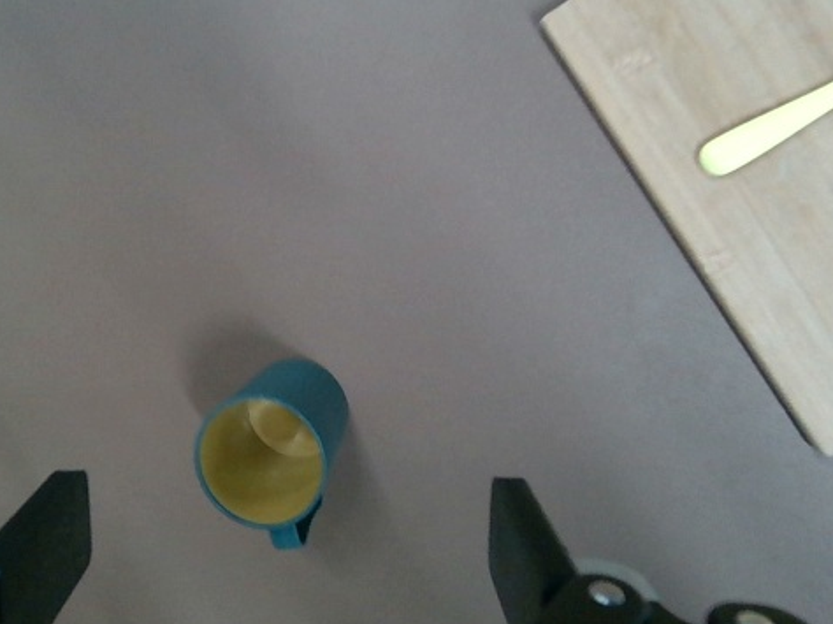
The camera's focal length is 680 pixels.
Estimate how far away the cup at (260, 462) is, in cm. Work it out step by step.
Actual size ≈ 11.5 cm
Opposite edges: (241, 522), (295, 359)
Size in the image = sqrt((295 - 241)^2 + (522 - 359)^2) = 172 px
Distance from the camera = focal length * actual size / size in the image = 680 * 11.5 / 172 = 45.5 cm
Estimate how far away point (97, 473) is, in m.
0.53
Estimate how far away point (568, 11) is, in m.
0.42
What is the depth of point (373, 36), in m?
0.45
